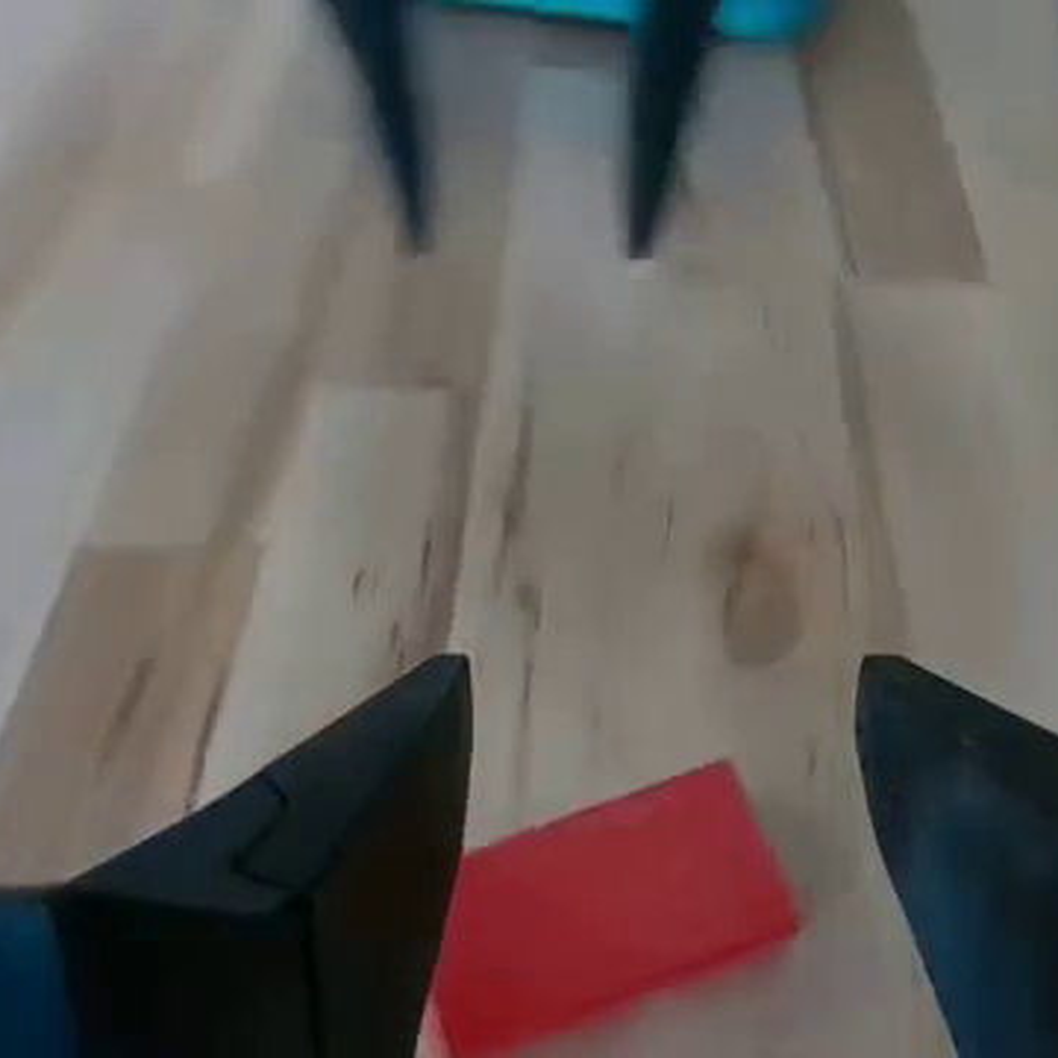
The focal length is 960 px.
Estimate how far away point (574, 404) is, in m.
0.240
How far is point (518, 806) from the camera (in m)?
0.182
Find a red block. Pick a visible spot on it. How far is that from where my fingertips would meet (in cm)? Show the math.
Where the fingertips would meet: at (676, 703), depth: about 11.0 cm
Red block: at (618, 900), depth: about 16.2 cm
Forward = object depth - fingertip depth = 16.2 - 11.0 = 5.2 cm
Right of the fingertips: about -0.5 cm
Down from the fingertips: about 4.3 cm
Straight-line distance = sqrt(forward^2 + right^2 + down^2) = sqrt(5.2^2 + (-0.5)^2 + 4.3^2) = 6.8 cm
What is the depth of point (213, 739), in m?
0.191
